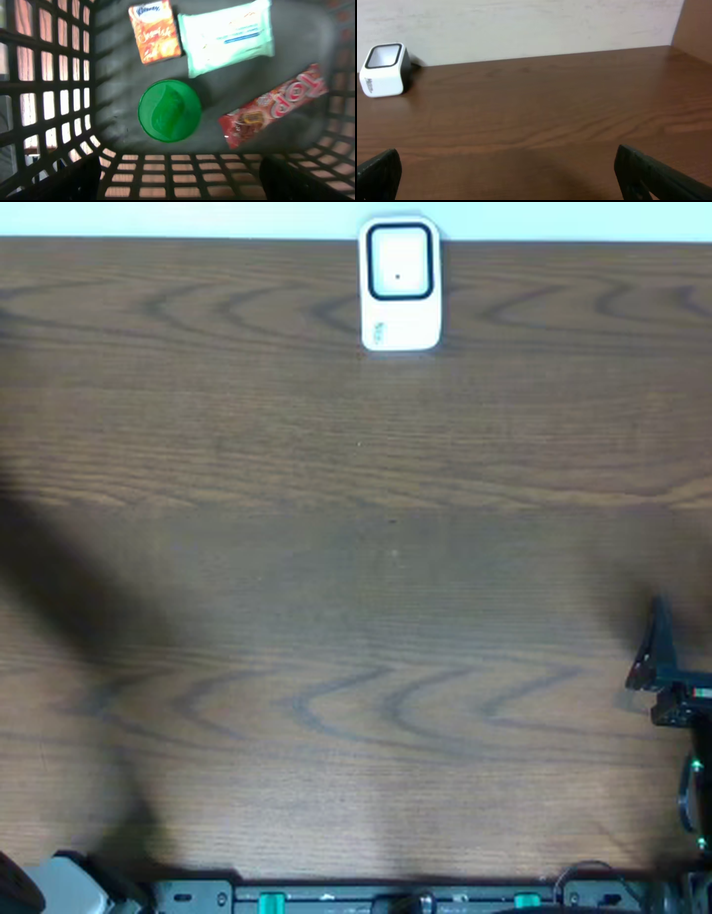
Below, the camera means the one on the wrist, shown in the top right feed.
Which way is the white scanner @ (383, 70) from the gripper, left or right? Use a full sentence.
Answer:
The lateral correction needed for the white scanner @ (383, 70) is to the left.
